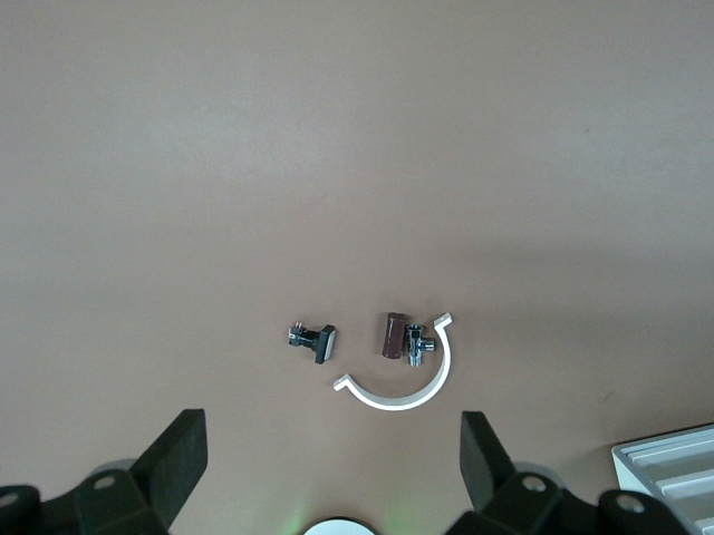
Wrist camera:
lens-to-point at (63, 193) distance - 0.62 m
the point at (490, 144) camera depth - 0.57 m
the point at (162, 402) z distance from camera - 0.67 m
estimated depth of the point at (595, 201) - 0.58 m
